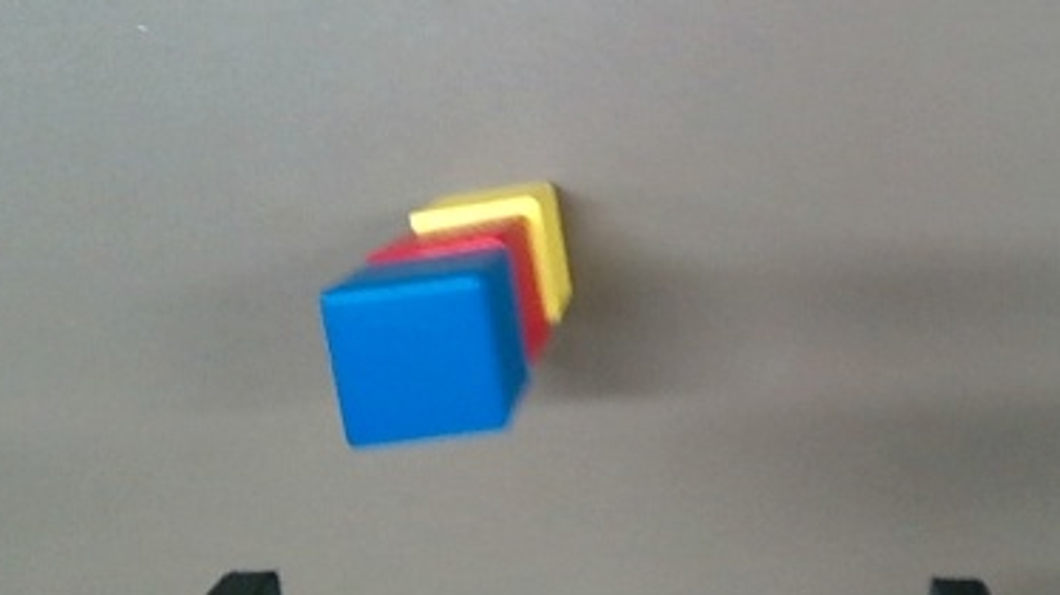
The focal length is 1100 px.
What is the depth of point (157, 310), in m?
0.48
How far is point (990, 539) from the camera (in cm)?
49.1
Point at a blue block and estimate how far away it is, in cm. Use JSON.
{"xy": [429, 347], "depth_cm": 32.4}
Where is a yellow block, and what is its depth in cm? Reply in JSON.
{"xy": [528, 202], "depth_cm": 42.3}
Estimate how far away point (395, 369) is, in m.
0.33
